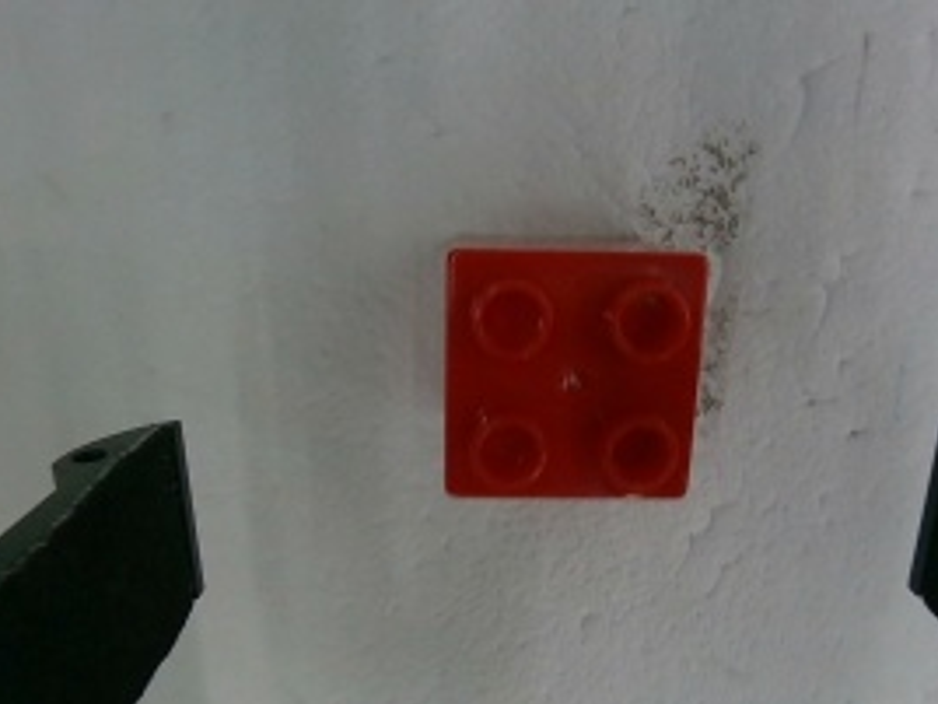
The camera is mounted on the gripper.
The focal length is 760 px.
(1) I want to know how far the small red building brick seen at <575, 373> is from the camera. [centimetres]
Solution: 9.3
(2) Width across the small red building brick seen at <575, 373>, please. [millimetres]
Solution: 31
